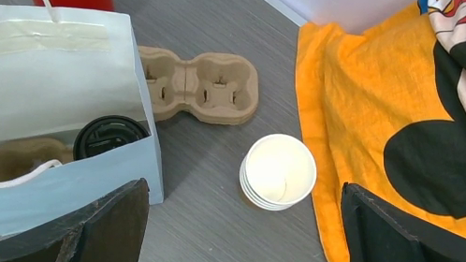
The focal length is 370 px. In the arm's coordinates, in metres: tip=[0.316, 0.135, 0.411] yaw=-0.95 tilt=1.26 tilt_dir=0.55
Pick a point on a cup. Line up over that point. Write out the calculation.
Cup: pixel (279, 172)
Going straight down, the gripper lands at: (189, 260)
Error right in the image ≈ 0.093 m
Error up in the image ≈ 0.094 m
Image right, in the arm's axes = (cos(yaw), sin(yaw)) = (cos(-0.95), sin(-0.95)) = (0.582, -0.813)
Image up, in the arm's axes = (-sin(yaw), cos(yaw)) = (0.813, 0.582)
Move = error right * image right + error up * image up = 0.093 * (0.582, -0.813) + 0.094 * (0.813, 0.582) = (0.131, -0.021) m
New position = tip + move = (0.316, 0.135) + (0.131, -0.021) = (0.447, 0.114) m
Length of the move = sqrt(0.131^2 + (-0.021)^2) = 0.133 m
Lined up to begin with (within 0.02 m)? 0.133 >= 0.02, so no
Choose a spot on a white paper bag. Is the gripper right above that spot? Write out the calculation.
White paper bag: pixel (31, 74)
Going straight down, the gripper lands at: (189, 260)
Error right in the image ≈ -0.180 m
Error up in the image ≈ 0.164 m
Image right, in the arm's axes = (cos(yaw), sin(yaw)) = (cos(-0.95), sin(-0.95)) = (0.582, -0.813)
Image up, in the arm's axes = (-sin(yaw), cos(yaw)) = (0.813, 0.582)
Move = error right * image right + error up * image up = -0.180 * (0.582, -0.813) + 0.164 * (0.813, 0.582) = (0.029, 0.242) m
New position = tip + move = (0.316, 0.135) + (0.029, 0.242) = (0.345, 0.377) m
Length of the move = sqrt(0.029^2 + 0.242^2) = 0.244 m
Lined up (within 0.02 m)? 0.244 >= 0.02, so no
